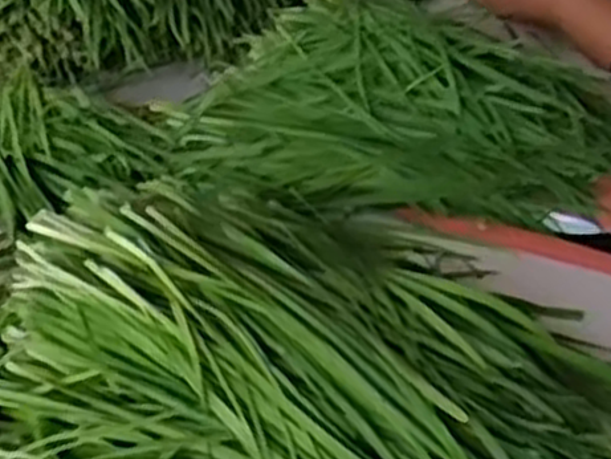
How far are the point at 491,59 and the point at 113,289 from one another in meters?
0.46

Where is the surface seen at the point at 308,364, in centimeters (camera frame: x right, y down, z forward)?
(0.1, 7.2, 55.8)

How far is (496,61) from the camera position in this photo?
89.3 centimetres

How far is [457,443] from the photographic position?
1.797 feet

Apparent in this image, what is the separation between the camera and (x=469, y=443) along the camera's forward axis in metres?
0.55

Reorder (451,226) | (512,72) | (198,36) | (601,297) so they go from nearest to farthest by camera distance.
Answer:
(601,297), (451,226), (512,72), (198,36)

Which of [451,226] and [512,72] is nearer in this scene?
[451,226]

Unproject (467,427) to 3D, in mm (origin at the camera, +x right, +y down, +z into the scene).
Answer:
(87, 106, 556)

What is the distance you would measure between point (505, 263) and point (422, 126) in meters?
0.16

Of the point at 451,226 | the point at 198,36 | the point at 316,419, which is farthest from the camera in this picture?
the point at 198,36

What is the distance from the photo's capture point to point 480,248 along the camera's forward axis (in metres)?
0.78

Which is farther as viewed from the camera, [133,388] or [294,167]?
[294,167]

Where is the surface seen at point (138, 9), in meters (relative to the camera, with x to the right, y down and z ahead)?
(-0.164, -0.216, 1.017)

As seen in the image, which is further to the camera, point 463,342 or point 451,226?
point 451,226

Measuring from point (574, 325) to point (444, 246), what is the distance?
0.12 metres

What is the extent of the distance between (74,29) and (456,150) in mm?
430

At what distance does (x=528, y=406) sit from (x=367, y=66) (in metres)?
0.43

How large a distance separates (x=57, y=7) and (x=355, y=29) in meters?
0.30

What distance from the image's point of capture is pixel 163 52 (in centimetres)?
106.2

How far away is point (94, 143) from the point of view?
880 millimetres

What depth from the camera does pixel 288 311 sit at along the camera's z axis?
57.0 centimetres

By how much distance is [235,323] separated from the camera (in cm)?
56.1

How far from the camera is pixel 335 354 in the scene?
0.56 meters
